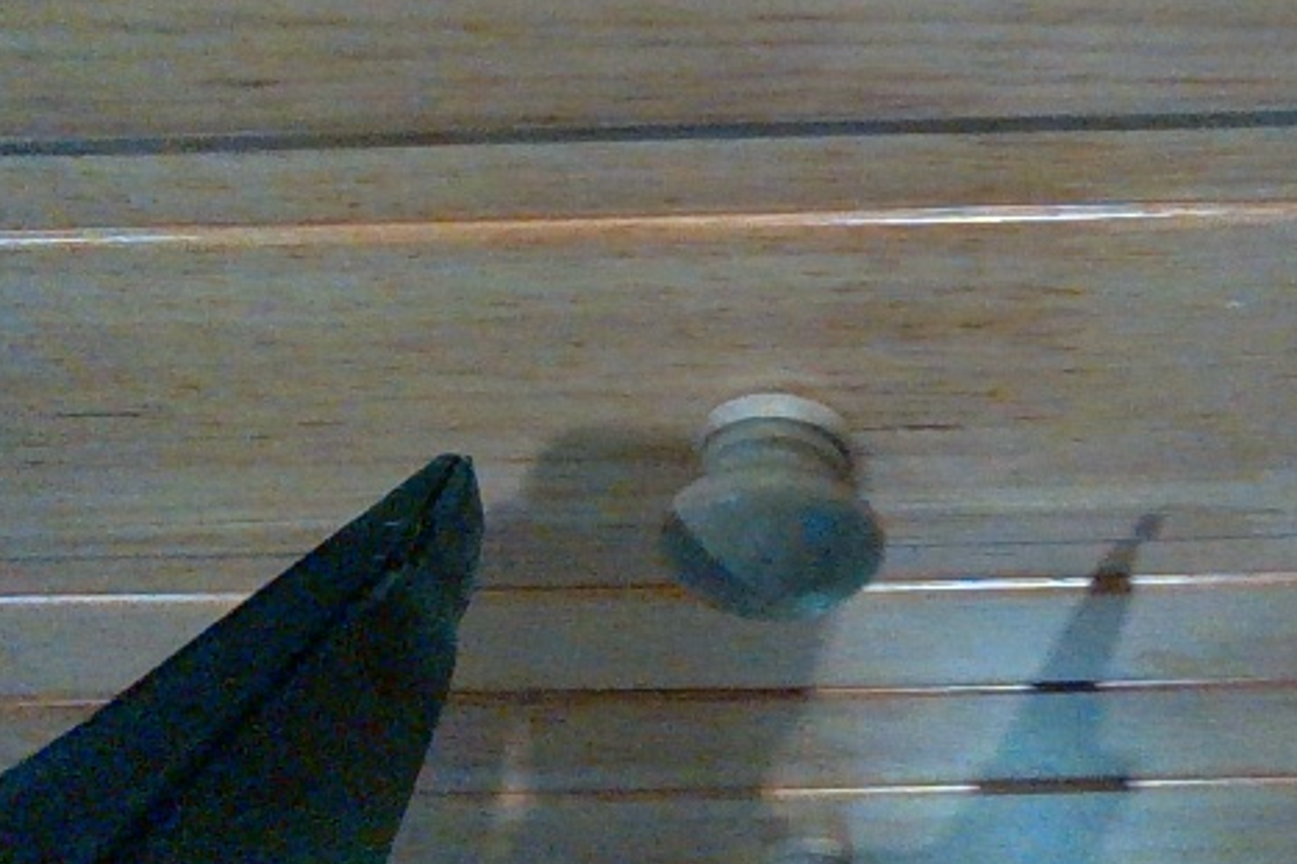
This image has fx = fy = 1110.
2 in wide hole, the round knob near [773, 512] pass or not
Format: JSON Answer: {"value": true}
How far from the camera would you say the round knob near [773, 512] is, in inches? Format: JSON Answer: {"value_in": 4.6}
